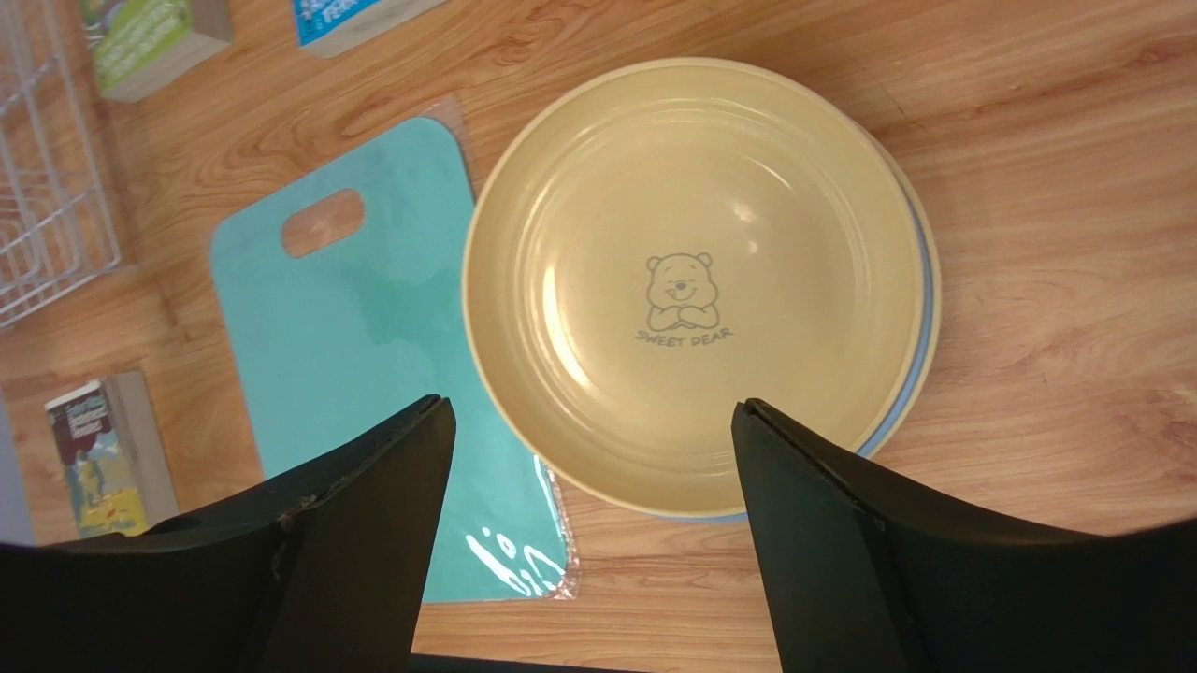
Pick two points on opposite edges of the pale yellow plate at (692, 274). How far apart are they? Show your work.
Physical size ~ 20.1 cm
Opposite edges: (490, 391), (892, 174)
Size in the image = sqrt((892 - 490)**2 + (391 - 174)**2) = 457 px
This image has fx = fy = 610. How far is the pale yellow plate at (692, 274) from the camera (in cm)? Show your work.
Depth = focal length * physical size / size in the image = 610 * 20.1 / 457 = 26.8 cm
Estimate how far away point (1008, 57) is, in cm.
23.9
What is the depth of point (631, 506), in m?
0.280
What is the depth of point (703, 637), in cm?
32.3
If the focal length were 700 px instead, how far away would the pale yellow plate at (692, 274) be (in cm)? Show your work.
Depth = focal length * physical size / size in the image = 700 * 20.1 / 457 = 30.8 cm
